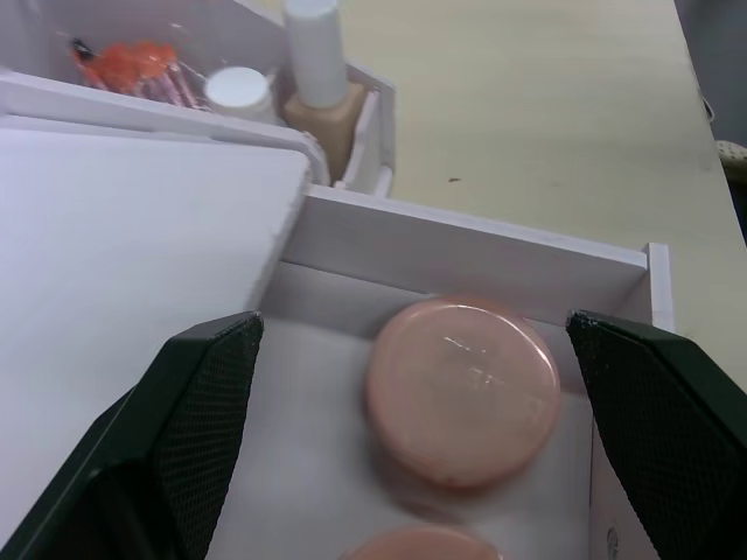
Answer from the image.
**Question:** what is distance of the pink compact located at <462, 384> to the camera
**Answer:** 4.9 inches

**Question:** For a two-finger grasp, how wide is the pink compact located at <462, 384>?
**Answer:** 2.0 inches

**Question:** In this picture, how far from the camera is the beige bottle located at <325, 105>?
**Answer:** 8.2 inches

